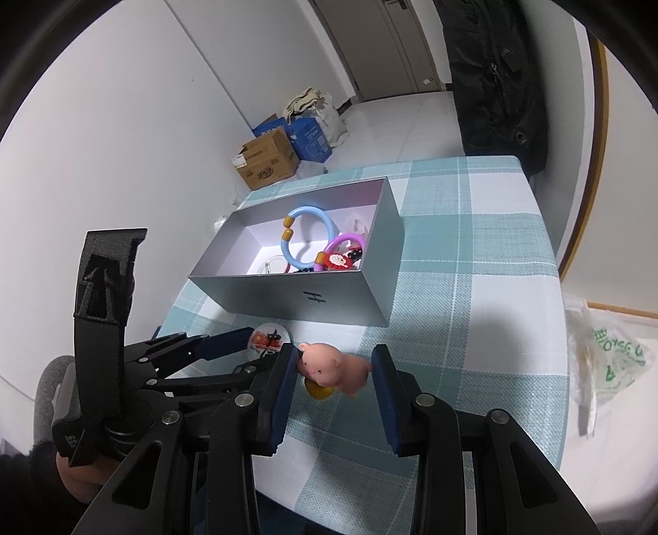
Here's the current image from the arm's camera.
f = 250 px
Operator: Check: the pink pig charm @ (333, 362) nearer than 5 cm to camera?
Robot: no
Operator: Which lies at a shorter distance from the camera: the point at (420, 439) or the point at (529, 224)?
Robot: the point at (420, 439)
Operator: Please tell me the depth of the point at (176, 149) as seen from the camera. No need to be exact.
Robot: 87 cm
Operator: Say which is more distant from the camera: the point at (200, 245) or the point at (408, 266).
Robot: the point at (200, 245)
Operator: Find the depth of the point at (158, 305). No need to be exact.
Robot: 92 cm
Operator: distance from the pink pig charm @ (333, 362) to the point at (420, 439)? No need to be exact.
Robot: 5 cm
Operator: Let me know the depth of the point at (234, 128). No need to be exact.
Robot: 110 cm
